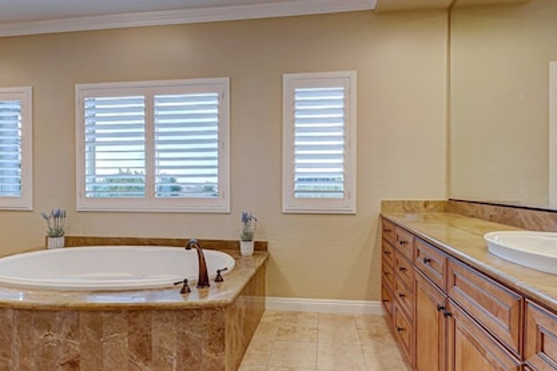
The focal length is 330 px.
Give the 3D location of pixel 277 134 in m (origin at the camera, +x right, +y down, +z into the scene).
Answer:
(0.00, -0.47, 2.99)

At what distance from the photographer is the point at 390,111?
9.32 feet

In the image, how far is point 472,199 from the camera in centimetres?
247

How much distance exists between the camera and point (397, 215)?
2597 mm

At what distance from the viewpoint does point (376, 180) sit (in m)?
2.86

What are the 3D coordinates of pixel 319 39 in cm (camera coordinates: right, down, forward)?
(38, -131, 294)

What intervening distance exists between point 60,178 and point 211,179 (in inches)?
62.0

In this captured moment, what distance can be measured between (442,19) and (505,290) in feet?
8.68

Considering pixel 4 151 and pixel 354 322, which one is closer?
pixel 354 322

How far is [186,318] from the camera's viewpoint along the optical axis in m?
1.72

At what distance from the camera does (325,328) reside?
258cm

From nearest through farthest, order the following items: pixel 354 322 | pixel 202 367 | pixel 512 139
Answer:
1. pixel 202 367
2. pixel 512 139
3. pixel 354 322

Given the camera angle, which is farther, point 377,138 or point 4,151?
point 4,151

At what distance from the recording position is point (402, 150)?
111 inches

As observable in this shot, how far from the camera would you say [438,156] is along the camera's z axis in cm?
279

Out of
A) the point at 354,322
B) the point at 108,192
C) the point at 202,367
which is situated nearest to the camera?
the point at 202,367

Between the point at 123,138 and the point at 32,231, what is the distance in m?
1.38

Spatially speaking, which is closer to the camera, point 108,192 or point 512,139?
point 512,139

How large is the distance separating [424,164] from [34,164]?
378cm

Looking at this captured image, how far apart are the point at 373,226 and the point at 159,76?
2453mm

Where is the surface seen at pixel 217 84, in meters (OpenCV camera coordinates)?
(-0.56, -0.94, 3.07)

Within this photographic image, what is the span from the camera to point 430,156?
9.19 feet

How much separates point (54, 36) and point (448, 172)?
13.2ft
